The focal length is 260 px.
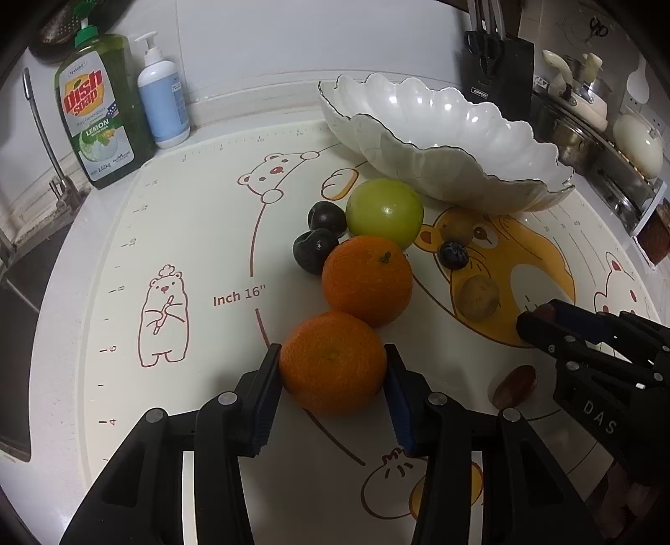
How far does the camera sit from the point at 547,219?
216 mm

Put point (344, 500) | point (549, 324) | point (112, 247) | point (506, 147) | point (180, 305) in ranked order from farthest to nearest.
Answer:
point (506, 147), point (112, 247), point (180, 305), point (549, 324), point (344, 500)

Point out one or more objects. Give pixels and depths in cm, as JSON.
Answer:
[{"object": "cream bear-printed silicone mat", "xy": [201, 235], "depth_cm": 17.8}, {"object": "green apple", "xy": [384, 213], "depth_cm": 13.7}]

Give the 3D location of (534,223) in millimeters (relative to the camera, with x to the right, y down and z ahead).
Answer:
(216, -66, 207)

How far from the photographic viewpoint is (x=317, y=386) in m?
0.089

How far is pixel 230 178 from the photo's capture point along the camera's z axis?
22.1 centimetres

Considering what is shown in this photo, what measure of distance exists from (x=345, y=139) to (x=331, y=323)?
0.552 feet

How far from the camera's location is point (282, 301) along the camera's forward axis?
0.148 meters

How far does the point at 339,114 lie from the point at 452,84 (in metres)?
0.434

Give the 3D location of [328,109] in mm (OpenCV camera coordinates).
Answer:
(-3, -141, 172)

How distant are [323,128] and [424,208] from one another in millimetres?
188

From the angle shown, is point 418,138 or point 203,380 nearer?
point 203,380

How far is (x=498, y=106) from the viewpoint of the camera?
315 mm

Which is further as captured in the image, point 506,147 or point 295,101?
point 295,101

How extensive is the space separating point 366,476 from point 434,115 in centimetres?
40.5

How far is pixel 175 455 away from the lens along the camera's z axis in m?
0.056

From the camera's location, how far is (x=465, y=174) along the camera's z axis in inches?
5.36

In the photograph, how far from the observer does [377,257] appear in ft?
0.381
